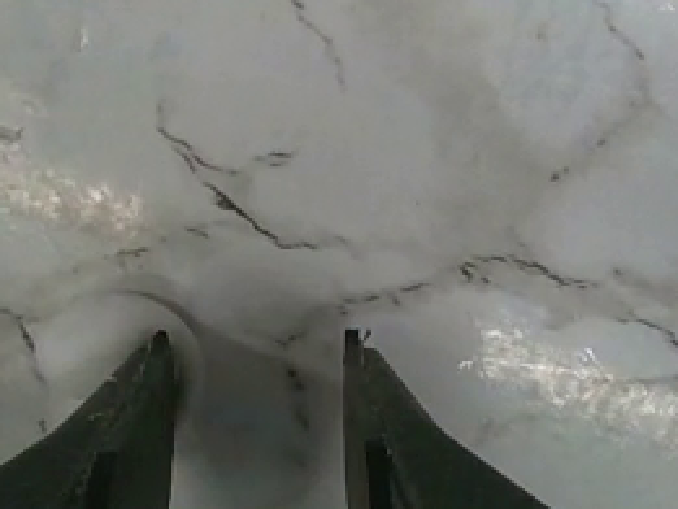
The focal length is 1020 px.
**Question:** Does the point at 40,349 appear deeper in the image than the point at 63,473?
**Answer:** Yes.

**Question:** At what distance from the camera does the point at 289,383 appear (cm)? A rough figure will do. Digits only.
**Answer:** 16

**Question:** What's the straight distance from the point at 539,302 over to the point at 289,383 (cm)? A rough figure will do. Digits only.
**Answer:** 4

